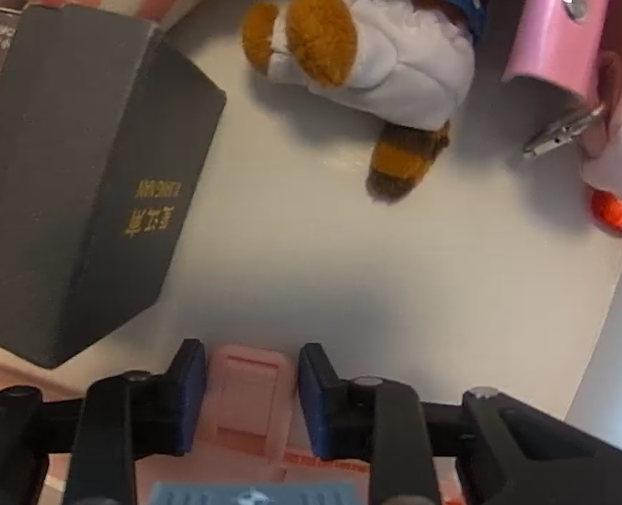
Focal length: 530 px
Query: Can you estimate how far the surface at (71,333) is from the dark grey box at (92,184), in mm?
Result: Around 34 mm, point to point.
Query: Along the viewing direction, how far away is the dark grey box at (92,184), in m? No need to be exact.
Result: Around 0.10 m.
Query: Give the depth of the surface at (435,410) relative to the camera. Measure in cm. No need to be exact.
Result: It's roughly 10 cm from the lens.
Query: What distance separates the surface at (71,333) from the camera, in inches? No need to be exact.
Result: It's about 4 in away.
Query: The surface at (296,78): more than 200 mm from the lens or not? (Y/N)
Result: N
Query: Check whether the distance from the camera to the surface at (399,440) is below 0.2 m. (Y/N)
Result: Y
